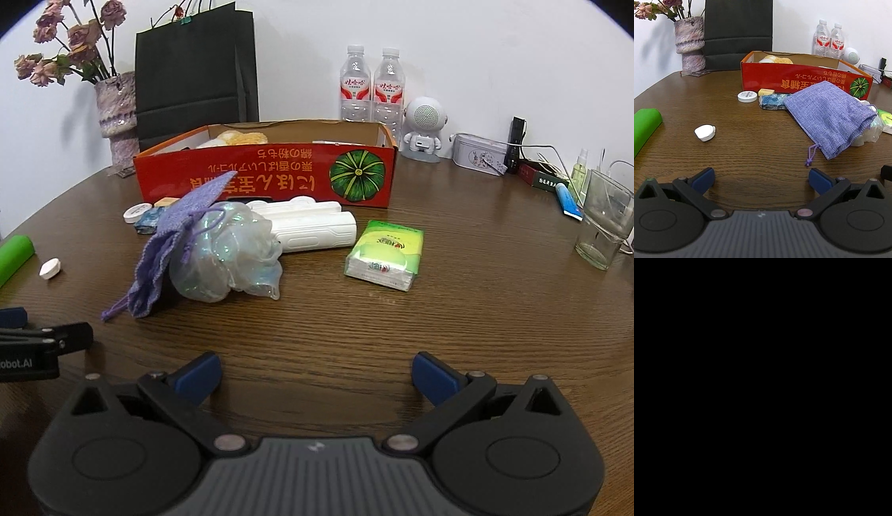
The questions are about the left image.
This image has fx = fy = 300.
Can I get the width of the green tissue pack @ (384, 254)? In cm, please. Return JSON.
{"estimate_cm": 4.9}
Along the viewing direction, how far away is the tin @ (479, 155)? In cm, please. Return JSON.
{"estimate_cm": 48.2}
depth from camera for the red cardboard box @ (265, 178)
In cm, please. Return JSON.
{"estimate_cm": 30.7}
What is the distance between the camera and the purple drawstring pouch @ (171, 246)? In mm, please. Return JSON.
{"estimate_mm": 147}
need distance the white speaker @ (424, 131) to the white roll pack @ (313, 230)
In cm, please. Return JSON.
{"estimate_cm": 41.9}
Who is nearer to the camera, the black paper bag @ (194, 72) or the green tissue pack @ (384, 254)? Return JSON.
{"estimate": "green tissue pack"}
